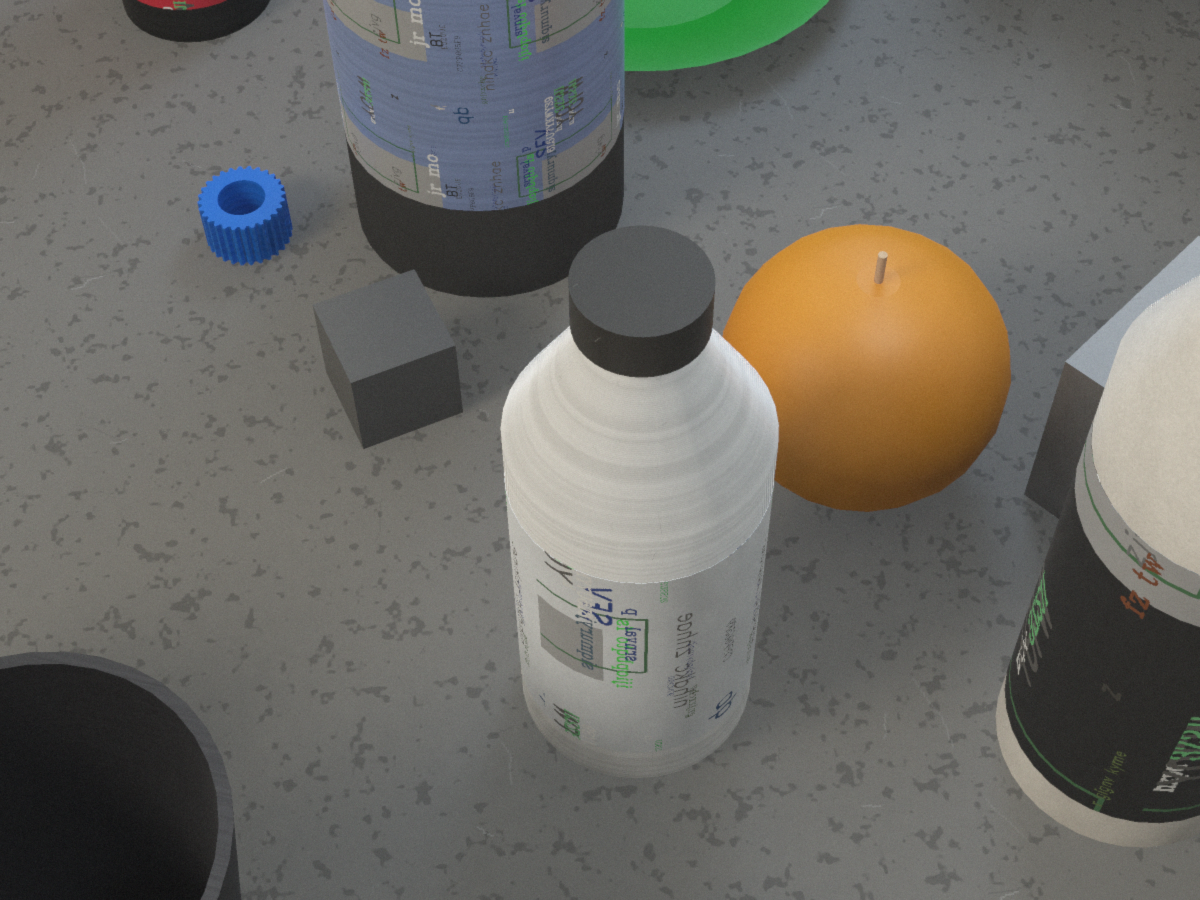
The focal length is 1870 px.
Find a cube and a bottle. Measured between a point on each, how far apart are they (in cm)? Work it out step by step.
Cube: at (389, 358), depth ≈ 53.7 cm
Bottle: at (638, 512), depth ≈ 39.8 cm
Difference across the image ≈ 7.9 cm
Depth difference = 53.7 - 39.8 = 13.9 cm
Straight-line distance = √(difference across the image² + depth difference²) = √(7.9² + 13.9²) = 16.0 cm
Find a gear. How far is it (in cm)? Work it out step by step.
Position in the image: (245, 215)
Edge pixels: (235, 170), (255, 261)
Apparent size = √((255 - 235)² + (261 - 170)²) = 93 px
Real size ≈ 3.0 cm
Distance from the camera = focal length · real size / apparent size = 1870 · 3.0 / 93 = 60.3 cm
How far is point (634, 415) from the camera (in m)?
0.389
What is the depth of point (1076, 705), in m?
0.445
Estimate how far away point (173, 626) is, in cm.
52.3
